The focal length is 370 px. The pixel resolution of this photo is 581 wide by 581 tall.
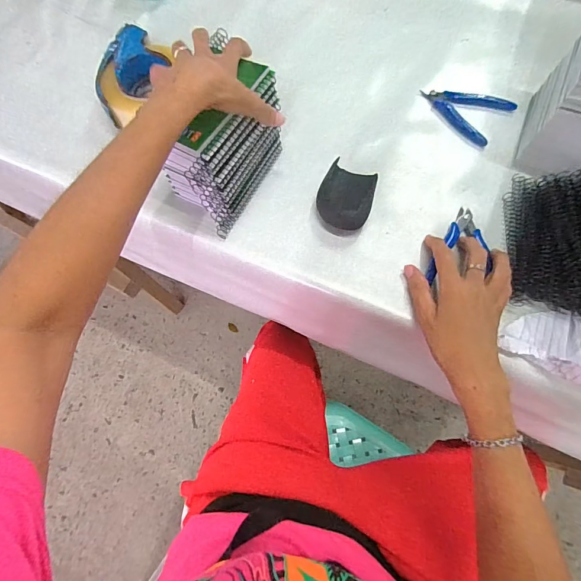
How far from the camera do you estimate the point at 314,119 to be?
1.681 feet

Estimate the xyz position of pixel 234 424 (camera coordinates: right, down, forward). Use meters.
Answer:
(-0.088, 0.203, 0.563)

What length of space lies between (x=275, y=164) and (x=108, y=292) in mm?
937

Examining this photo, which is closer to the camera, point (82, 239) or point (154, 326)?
point (82, 239)

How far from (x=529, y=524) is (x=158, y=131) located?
0.43m

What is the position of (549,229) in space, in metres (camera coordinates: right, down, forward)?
(0.277, -0.067, 0.407)

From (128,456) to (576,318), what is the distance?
1110 mm

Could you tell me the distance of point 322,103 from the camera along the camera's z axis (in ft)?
1.72

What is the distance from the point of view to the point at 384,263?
0.43 metres

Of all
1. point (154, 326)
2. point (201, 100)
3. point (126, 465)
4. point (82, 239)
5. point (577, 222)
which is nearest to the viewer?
point (82, 239)

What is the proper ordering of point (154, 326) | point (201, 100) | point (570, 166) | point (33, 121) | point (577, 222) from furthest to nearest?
point (154, 326) → point (33, 121) → point (570, 166) → point (577, 222) → point (201, 100)

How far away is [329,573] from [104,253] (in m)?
0.31

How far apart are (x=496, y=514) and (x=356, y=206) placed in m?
0.33

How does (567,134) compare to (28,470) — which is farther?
(567,134)

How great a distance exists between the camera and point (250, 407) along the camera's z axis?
574mm

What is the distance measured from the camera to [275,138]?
1.505ft

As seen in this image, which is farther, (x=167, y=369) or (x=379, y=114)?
(x=167, y=369)

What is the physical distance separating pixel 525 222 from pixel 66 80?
0.66 m

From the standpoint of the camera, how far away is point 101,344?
46.40 inches

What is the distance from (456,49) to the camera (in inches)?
21.68

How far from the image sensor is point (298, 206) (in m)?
0.46

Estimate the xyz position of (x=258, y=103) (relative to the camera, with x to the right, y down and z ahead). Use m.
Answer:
(-0.032, -0.179, 0.345)

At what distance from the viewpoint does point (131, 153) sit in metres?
0.26
